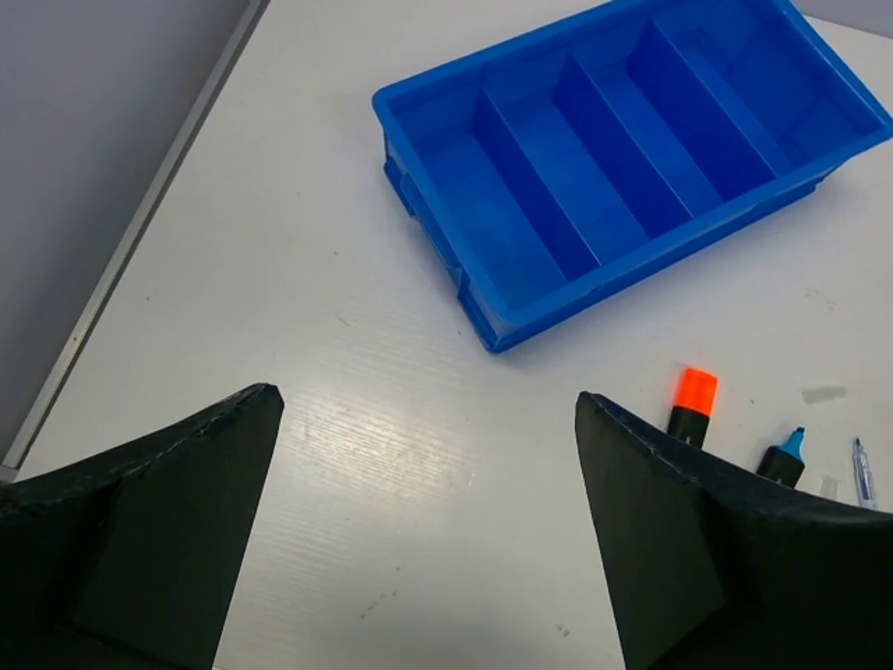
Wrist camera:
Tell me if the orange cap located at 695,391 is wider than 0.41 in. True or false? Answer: True
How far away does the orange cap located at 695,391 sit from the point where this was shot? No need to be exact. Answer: Roughly 41 cm.
